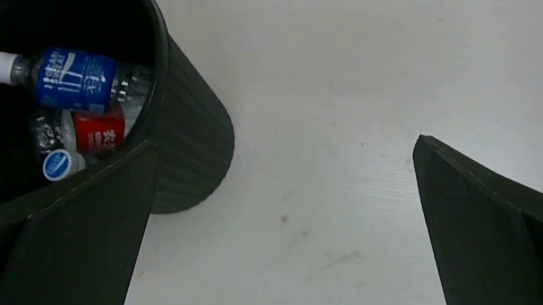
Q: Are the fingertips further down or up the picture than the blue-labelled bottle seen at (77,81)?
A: The fingertips are further down in the picture.
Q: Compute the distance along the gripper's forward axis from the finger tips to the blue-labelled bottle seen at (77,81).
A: 8.3 inches in the pointing direction.
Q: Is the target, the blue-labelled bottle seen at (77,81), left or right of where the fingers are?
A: Going by the photo, left.
